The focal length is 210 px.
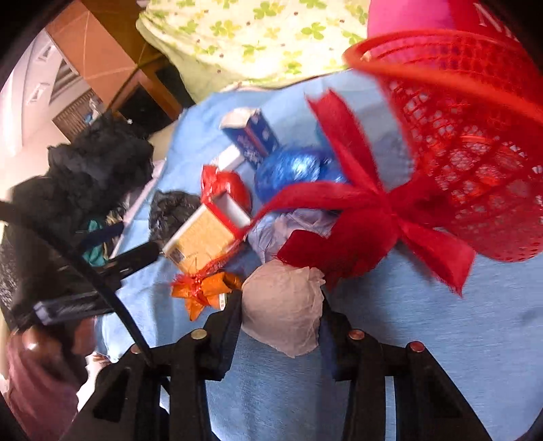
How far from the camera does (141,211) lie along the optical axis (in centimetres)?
47.2

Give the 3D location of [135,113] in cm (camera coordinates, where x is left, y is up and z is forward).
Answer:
(74.1, 60.4, 85.9)

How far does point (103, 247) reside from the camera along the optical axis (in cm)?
48.3

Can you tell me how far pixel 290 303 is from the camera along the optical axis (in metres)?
0.095

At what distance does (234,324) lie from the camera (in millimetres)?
89

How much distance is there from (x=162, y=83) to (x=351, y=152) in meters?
1.053

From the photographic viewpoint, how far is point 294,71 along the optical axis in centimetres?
58.4

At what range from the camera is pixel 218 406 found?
11.5 centimetres

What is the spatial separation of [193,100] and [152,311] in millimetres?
1083

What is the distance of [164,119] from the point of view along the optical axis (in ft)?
2.892

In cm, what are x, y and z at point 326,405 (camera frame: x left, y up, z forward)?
(-3.4, -11.5, 8.9)

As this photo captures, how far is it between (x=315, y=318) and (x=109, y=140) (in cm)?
96.0

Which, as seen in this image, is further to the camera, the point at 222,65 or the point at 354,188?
the point at 222,65

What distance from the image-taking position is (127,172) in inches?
23.39

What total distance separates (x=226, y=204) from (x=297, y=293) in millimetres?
113

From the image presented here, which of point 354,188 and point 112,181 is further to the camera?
point 112,181

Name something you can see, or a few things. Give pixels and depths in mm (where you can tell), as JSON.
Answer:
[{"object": "crumpled white paper ball", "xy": [283, 305], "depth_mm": 95}, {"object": "red mesh basket", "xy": [476, 142]}]

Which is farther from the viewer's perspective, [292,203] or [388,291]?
[292,203]
